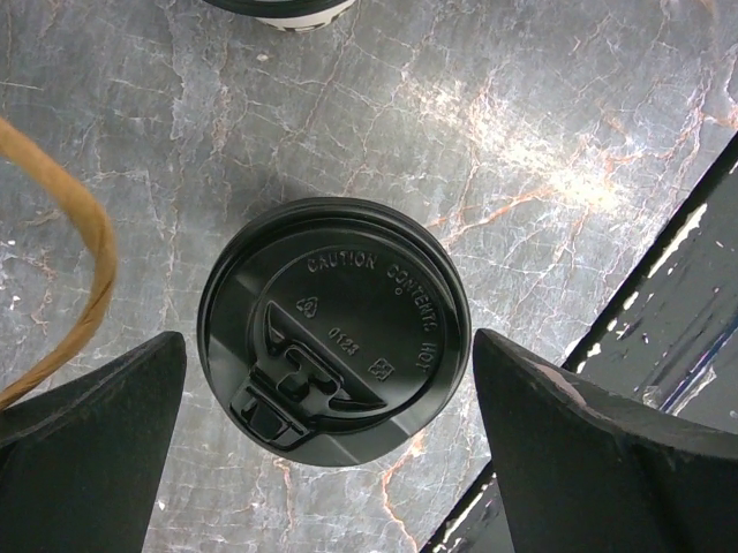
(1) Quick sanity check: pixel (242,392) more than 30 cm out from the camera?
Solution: no
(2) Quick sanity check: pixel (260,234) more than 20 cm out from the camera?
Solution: no
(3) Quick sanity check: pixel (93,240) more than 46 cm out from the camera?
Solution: no
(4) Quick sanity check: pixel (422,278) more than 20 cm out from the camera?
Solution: no
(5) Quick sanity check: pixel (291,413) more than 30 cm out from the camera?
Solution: no
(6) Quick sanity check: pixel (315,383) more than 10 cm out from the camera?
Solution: yes
